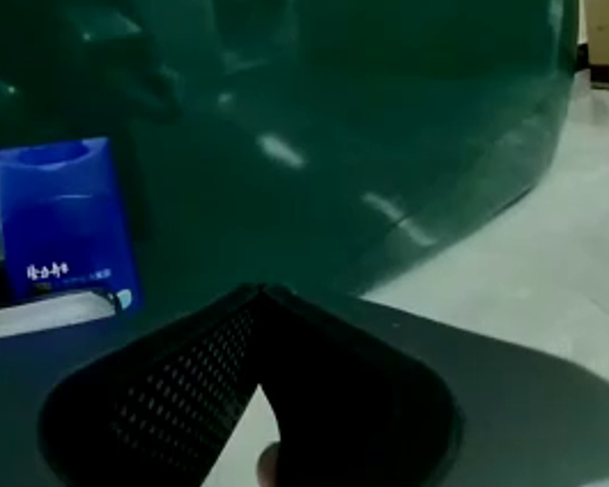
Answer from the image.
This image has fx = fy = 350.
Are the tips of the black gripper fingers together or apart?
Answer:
The tips of the gripper fingers are together.
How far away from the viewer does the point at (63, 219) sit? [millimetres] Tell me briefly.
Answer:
Approximately 128 mm.
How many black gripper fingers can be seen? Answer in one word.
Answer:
Two
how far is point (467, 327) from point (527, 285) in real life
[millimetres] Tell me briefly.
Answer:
Looks like 81 mm.
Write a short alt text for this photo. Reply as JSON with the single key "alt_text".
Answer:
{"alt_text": "Wrist camera view of black gripper fingers in front of a glossy dark green surface, with a blue item at the left"}
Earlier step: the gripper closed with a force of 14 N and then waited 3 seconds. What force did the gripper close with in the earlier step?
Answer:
The gripper closed with a force of 14 N.
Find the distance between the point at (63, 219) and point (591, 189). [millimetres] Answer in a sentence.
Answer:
I'd say 588 mm.
